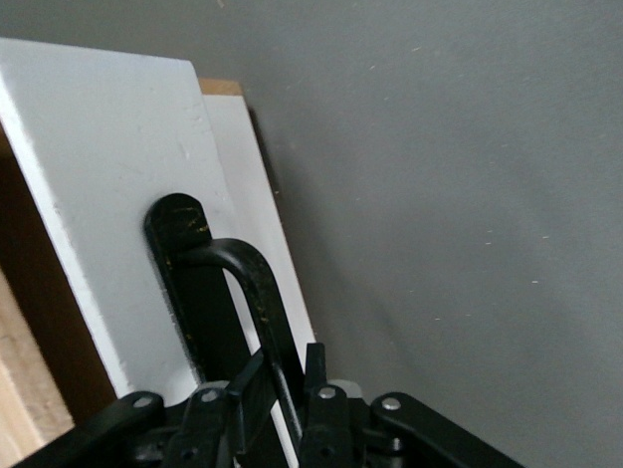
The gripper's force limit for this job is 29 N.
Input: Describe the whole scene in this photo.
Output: A black handle with a rounded backplate is mounted on a white panel, and a black gripper reaches up to it from the bottom edge. A plain grey surface with a few pale specks fills the right side, and some bare wood shows at the lower left.
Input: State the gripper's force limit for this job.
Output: The gripper's force limit is 29 N.
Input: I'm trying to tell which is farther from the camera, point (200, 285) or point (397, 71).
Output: Point (397, 71)
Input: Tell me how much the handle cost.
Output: I can't tell what the handle cost from a photo.
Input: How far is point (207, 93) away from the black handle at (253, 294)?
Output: 16.8 centimetres
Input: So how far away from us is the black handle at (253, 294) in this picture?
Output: 13.6 centimetres
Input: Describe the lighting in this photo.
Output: Dim and soft, with muted colours.
